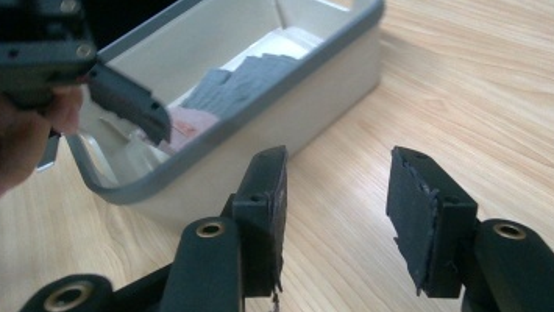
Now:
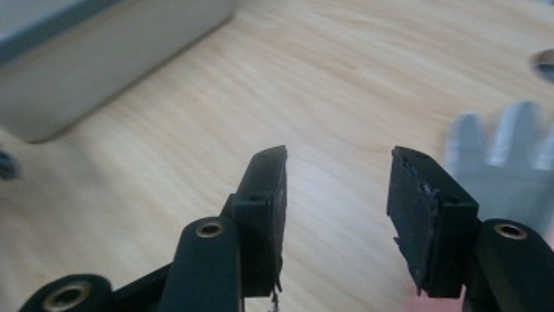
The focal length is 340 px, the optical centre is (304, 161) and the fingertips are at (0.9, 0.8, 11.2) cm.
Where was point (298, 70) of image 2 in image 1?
[476, 165]
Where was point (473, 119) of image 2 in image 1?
out of view
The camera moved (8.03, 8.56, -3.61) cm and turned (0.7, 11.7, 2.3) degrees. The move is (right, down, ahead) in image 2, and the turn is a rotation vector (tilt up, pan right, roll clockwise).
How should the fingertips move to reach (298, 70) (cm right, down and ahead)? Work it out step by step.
Same point in image 1: (476, 165)
Lens distortion: small
Corrected for the turn = (476, 165) rotated by (-0.7, -11.7, -2.3) degrees = (396, 164)
Shift in x = 396 - 298 = 98 px
Pixels from centre = 396 - 304 = 92 px
Depth = (focal length * move right - pixels from centre * move ahead) / shift = (340 * 8.03 - 92 * (-3.61)) / 98 = (2730.2 - (-332.12)) / 98 = 3062.32 / 98 = 31.2 cm
Right of the camera = (x - centre x) * depth / focal length = (298 - 304) * 31.2 / 340 = -0.6 cm
Down from the camera = (y - centre y) * depth / focal length = (70 - 161) * 31.2 / 340 = -8.4 cm
From the fingertips = (right, down, depth) - fingertips = (-0.6, -8.4, 31.2) - (0.9, 0.8, 11.2) = (-1.5, -9.2, 20.0) cm
Is that point where the fingertips would close? no
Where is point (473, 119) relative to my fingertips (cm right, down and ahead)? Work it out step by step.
Same point in image 1: out of view, so can't triangulate
Depth ≈ 23.3 cm
Right of the camera = (x - centre x) * depth / focal length = (473 - 304) * 23.3 / 340 = 11.6 cm
Down from the camera = (y - centre y) * depth / focal length = (119 - 161) * 23.3 / 340 = -2.9 cm
From the fingertips = (right, down, depth) - fingertips = (11.6, -2.9, 23.3) - (0.9, 0.8, 11.2) = (10.7, -3.7, 12.1) cm
Is that point where the fingertips would close? no
